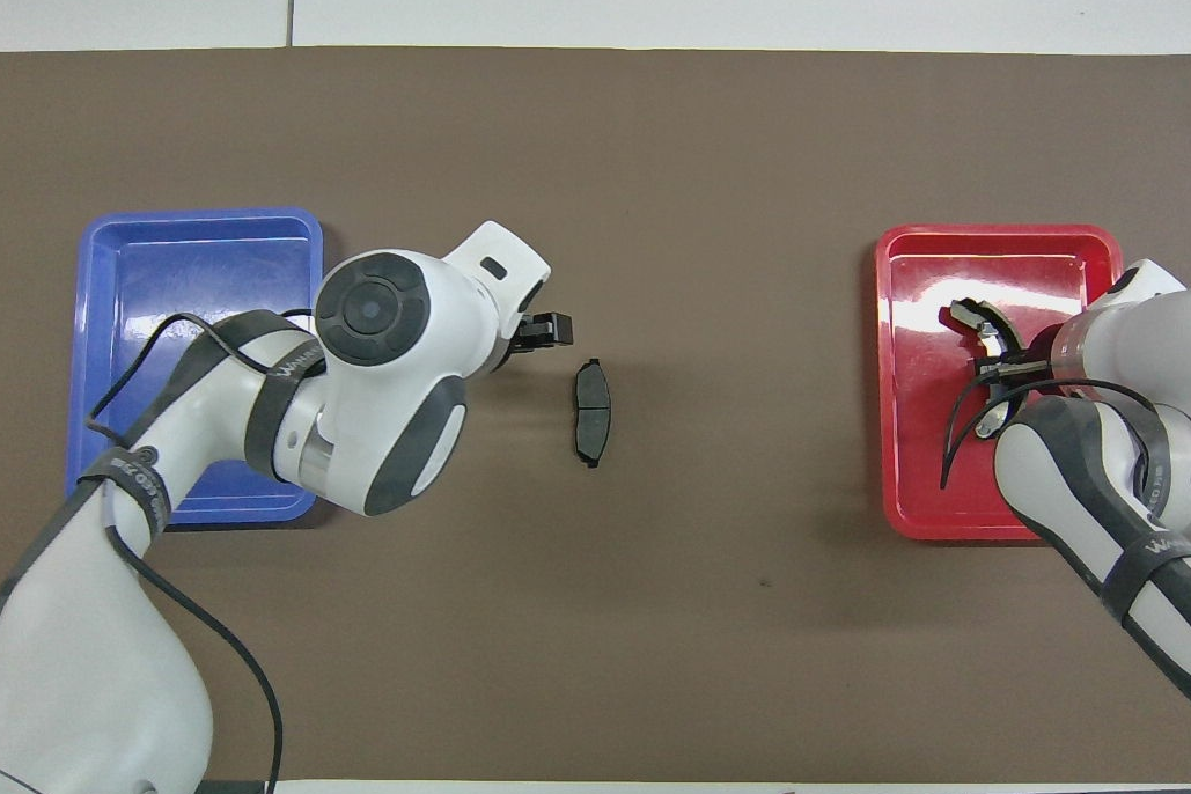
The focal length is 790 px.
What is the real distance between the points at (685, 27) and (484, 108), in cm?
24.9
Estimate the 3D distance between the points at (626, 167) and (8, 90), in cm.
71.7
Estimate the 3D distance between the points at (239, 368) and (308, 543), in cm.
38.6
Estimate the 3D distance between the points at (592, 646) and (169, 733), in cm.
50.8
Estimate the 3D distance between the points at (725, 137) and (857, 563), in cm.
48.8
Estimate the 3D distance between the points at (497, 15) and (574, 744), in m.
0.81
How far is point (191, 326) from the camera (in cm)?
86.5
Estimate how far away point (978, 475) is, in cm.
84.5
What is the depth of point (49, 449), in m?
0.85
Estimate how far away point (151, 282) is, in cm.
87.3
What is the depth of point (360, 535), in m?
0.84
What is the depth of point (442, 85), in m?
0.89
